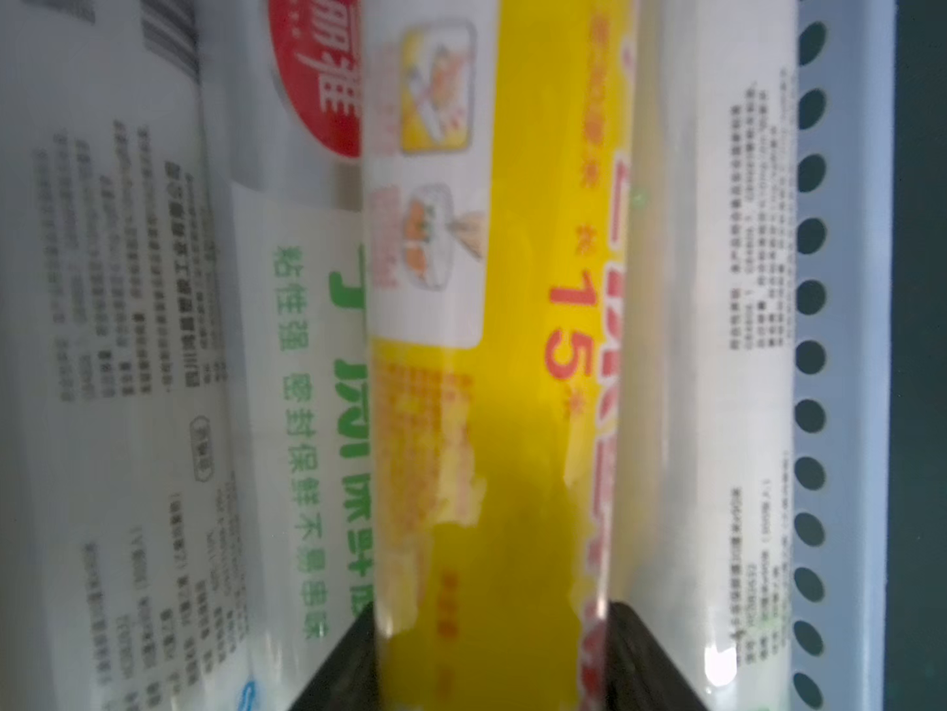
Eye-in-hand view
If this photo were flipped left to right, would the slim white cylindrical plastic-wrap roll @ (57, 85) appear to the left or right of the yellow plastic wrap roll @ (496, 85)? Right.
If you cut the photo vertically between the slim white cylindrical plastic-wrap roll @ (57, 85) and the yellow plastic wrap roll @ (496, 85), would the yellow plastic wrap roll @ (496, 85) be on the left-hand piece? No.
